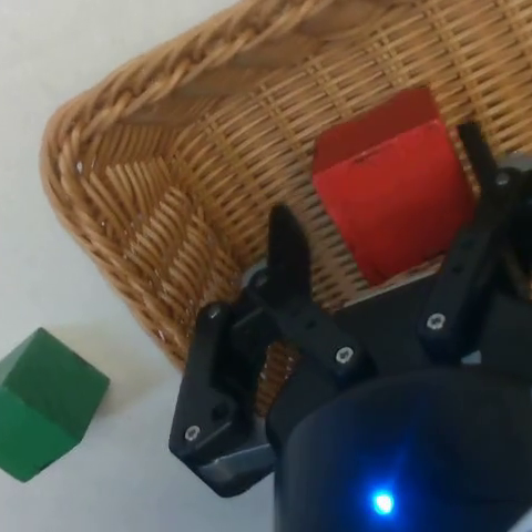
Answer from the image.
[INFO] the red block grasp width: 1.9 inches
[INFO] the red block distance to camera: 9.4 inches
